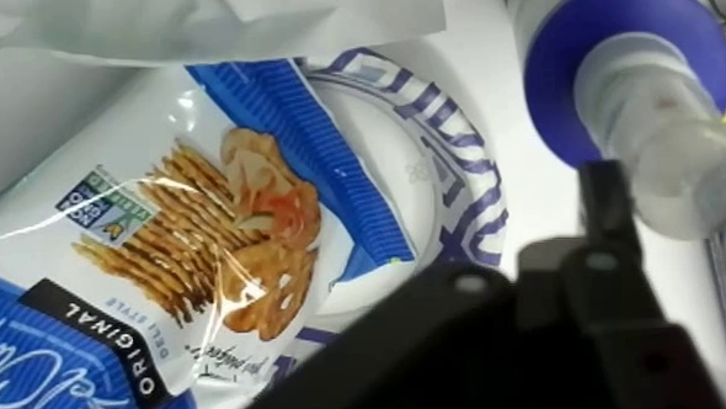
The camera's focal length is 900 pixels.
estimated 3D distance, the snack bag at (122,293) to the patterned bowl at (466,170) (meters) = 0.121
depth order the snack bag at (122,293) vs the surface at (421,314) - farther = snack bag at (122,293)
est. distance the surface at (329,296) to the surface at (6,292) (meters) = 0.128
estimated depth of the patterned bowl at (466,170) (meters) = 0.322
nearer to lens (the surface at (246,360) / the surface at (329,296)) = surface at (246,360)
